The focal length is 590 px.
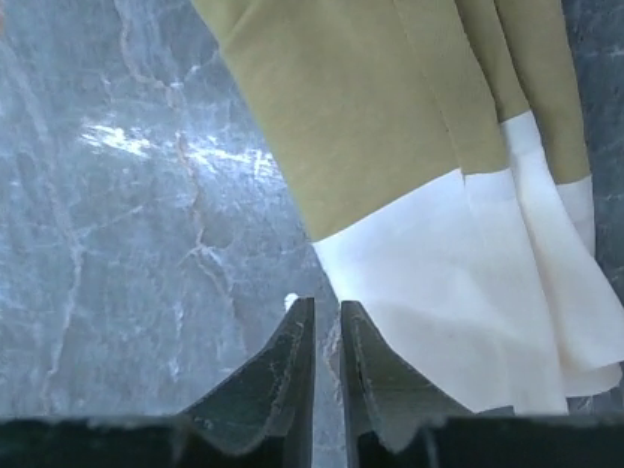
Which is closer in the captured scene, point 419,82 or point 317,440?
point 419,82

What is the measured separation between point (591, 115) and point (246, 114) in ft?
0.33

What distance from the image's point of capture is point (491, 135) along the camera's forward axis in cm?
14.8

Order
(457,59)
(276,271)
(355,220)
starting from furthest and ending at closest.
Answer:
(276,271) > (355,220) > (457,59)

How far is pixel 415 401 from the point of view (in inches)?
3.36

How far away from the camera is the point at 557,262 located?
0.506 feet

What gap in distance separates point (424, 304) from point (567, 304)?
0.04 m

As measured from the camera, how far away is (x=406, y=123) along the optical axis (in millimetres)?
154

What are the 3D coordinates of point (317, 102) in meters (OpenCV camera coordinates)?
(0.002, -0.035, 0.158)

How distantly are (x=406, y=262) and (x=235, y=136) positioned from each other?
0.07 metres

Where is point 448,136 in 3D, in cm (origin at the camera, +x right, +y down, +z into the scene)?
(3.6, -2.5, 15.2)

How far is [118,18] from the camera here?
0.18m

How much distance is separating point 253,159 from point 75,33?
0.07 meters

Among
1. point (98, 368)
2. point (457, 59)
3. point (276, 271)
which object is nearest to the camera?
point (457, 59)

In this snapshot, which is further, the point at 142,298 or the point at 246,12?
the point at 142,298

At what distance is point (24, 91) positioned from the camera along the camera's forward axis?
192mm

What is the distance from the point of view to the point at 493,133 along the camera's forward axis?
0.485 feet

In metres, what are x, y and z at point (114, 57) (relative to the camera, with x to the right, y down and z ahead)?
(-0.061, -0.055, 0.184)

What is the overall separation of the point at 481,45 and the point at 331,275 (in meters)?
0.08

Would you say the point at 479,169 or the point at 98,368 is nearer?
the point at 479,169

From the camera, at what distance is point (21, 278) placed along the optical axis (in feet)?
0.69

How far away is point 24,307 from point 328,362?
0.365ft

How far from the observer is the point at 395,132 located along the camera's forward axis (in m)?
0.16
